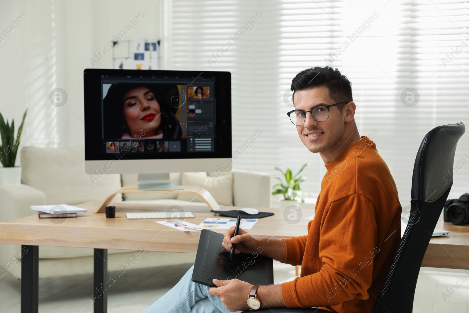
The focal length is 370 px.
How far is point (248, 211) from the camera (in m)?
1.800
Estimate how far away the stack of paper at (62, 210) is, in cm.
168.0
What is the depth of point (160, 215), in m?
1.706
